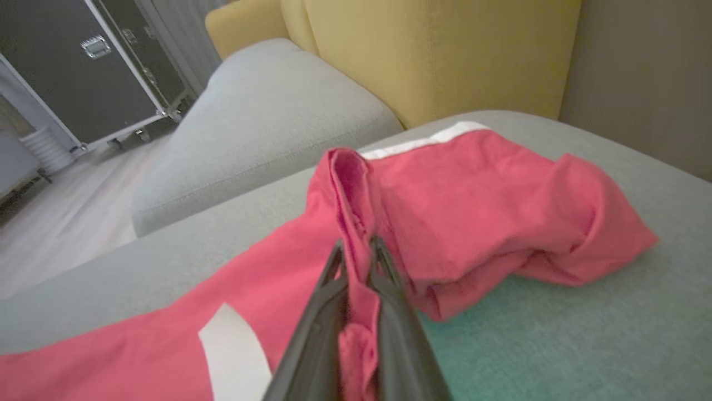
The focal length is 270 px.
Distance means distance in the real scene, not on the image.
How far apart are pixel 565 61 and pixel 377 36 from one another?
13.60 inches

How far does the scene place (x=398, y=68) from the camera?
0.50 metres

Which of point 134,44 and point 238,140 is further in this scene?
point 134,44

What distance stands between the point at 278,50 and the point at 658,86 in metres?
1.57

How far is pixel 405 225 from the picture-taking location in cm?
15.8

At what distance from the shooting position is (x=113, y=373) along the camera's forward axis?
0.15 m

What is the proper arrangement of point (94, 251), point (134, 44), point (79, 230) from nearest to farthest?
point (94, 251) → point (79, 230) → point (134, 44)

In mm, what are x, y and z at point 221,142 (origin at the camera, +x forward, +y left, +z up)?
(542, 269, 158)

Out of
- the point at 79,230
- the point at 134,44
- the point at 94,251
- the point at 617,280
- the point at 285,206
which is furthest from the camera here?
the point at 134,44

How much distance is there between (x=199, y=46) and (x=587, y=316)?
11.983ft

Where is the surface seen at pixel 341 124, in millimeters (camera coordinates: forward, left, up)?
(508, 28, 181)

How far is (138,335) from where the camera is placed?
6.55 inches

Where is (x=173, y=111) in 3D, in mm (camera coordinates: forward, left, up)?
(2232, 1513, 917)

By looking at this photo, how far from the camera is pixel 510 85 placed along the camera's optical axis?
0.47 metres

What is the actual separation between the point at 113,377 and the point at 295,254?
0.410 feet

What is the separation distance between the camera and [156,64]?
2.24 metres

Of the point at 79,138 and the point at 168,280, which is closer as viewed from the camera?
the point at 168,280

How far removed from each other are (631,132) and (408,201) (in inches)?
21.88

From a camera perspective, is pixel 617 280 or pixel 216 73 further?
pixel 216 73

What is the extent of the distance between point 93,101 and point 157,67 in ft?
1.93

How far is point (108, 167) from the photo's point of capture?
198.7cm

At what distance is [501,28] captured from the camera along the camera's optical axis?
1.335ft

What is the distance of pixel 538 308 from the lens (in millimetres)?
147
